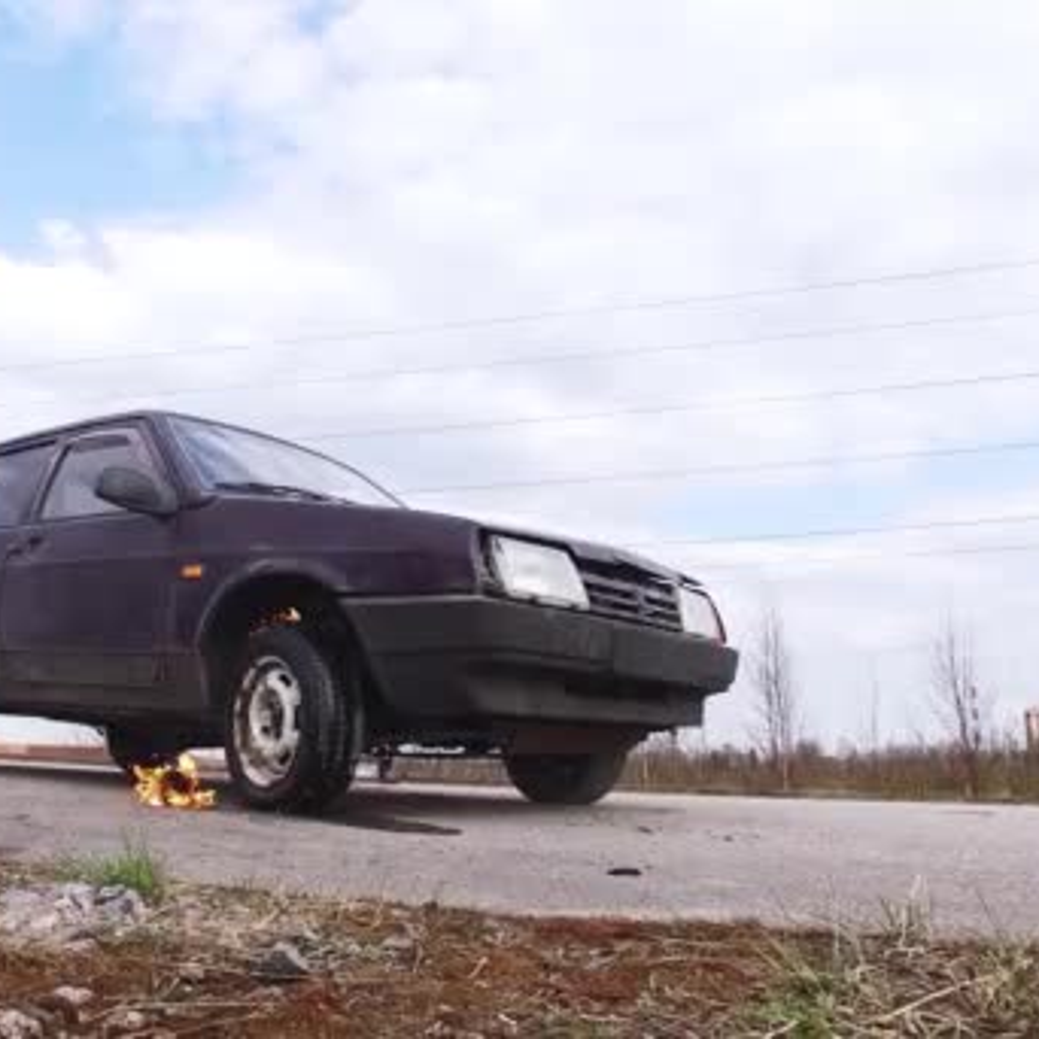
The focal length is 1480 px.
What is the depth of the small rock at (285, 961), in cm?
264.1
